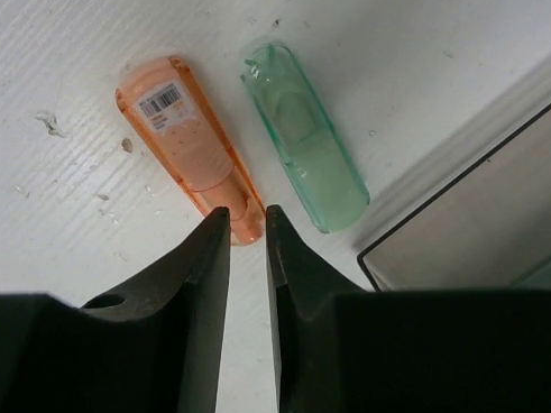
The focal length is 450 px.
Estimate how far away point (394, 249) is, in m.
0.222
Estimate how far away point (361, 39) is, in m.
0.166
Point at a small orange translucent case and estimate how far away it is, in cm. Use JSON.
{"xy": [163, 101], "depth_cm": 14.6}
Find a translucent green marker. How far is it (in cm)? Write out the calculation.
Location: (327, 182)
Opposite edges: (278, 149), (330, 122)
Apparent size = √((330 - 278)² + (149 - 122)²) = 59 px
Physical size ≈ 2.4 cm
Depth = focal length · physical size / apparent size = 450 · 2.4 / 59 = 18.3 cm
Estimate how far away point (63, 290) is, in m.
0.190
